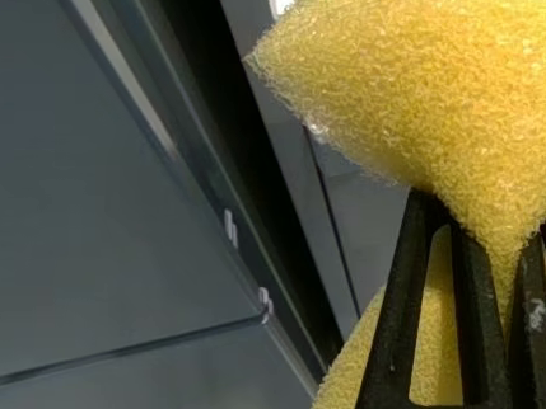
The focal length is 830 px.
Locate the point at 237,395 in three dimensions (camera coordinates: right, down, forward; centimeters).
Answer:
(-1.9, 11.7, 52.3)

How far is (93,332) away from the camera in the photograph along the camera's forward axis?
0.382 metres

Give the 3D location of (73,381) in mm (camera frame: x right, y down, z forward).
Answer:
(-96, 88, 440)

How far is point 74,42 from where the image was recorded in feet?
0.674

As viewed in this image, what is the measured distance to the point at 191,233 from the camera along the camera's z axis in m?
0.308

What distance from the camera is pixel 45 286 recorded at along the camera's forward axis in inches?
12.94

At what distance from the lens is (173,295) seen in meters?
0.358

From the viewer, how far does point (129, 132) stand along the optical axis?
24.4 centimetres

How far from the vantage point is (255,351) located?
448mm

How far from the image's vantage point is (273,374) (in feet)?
1.632

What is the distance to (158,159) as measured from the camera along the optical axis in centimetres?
26.0
